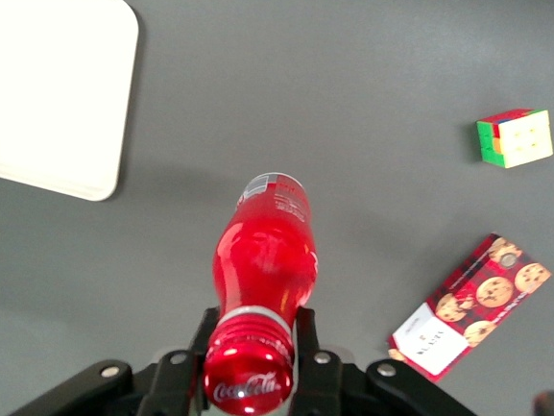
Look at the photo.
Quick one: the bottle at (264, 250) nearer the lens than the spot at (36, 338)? Yes.
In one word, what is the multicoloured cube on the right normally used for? Puzzle-solving
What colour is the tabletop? Grey
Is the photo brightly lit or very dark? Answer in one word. Bright
